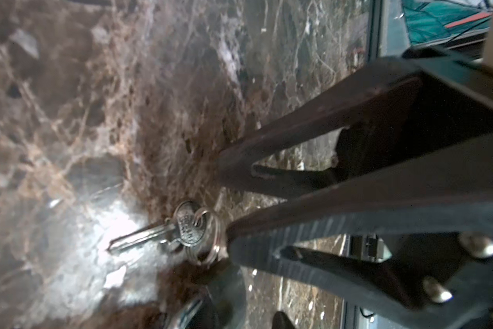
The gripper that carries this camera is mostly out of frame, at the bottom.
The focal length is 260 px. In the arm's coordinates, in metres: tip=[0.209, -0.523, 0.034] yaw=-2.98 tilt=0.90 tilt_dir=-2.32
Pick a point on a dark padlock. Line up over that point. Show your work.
Dark padlock: pixel (214, 313)
Spot straight below the gripper: (215, 328)
Offset right in the picture ≈ -0.004 m
Offset up in the picture ≈ 0.007 m
Picture right, in the arm's axes = (cos(yaw), sin(yaw)) = (cos(-2.98), sin(-2.98)) = (-0.987, -0.161)
Picture up, in the arm's axes = (-sin(yaw), cos(yaw)) = (0.161, -0.987)
Move = offset right · picture right + offset up · picture up = -0.004 · (-0.987, -0.161) + 0.007 · (0.161, -0.987) = (0.005, -0.006) m
New position = tip + move = (0.209, -0.523) + (0.005, -0.006) = (0.214, -0.529) m
Length of the move = √(0.005² + (-0.006)²) = 0.008 m
Lined up to begin with (within 0.02 m)? 0.008 < 0.02, so yes
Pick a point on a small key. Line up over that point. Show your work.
Small key: pixel (177, 229)
Spot straight below the gripper: (215, 328)
Offset right in the picture ≈ -0.006 m
Offset up in the picture ≈ 0.031 m
Picture right, in the arm's axes = (cos(yaw), sin(yaw)) = (cos(-2.98), sin(-2.98)) = (-0.987, -0.161)
Picture up, in the arm's axes = (-sin(yaw), cos(yaw)) = (0.161, -0.987)
Move = offset right · picture right + offset up · picture up = -0.006 · (-0.987, -0.161) + 0.031 · (0.161, -0.987) = (0.011, -0.030) m
New position = tip + move = (0.209, -0.523) + (0.011, -0.030) = (0.220, -0.553) m
Length of the move = √(0.011² + (-0.030)²) = 0.032 m
Lined up to begin with (within 0.02 m)? 0.032 ≥ 0.02, so no
